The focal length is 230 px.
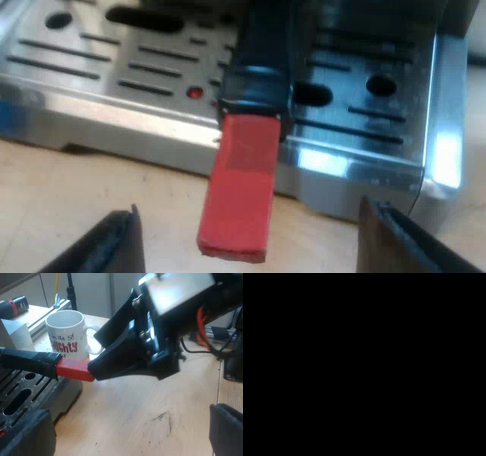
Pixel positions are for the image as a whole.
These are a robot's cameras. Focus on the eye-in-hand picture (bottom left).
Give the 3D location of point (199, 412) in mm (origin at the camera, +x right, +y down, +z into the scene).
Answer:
(134, 75, 414)

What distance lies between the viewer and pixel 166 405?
0.426 meters

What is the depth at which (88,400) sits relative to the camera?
0.436m

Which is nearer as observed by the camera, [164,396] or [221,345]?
[164,396]

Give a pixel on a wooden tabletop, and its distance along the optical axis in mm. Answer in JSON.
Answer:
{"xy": [151, 402], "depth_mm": 432}

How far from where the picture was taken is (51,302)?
1044mm

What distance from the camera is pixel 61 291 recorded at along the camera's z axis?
42.21 inches

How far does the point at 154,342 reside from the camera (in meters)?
0.196

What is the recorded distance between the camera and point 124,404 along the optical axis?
43.0 centimetres

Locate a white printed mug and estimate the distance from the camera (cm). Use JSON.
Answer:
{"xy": [68, 334], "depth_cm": 47.1}

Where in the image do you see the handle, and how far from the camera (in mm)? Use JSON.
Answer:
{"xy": [30, 360], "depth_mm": 283}

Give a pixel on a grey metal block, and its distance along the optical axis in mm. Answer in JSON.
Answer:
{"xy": [15, 334], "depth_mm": 477}

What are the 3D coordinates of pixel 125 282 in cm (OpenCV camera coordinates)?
(0.6, -45.3, 120.1)

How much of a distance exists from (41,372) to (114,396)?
0.606 ft

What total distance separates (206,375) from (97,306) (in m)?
0.966

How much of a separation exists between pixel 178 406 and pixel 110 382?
0.471ft

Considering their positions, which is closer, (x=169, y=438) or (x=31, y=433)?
(x=31, y=433)

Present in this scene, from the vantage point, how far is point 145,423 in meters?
0.396

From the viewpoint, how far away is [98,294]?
49.88 inches

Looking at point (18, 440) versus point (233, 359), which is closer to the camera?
point (18, 440)

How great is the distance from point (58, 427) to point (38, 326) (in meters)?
0.324
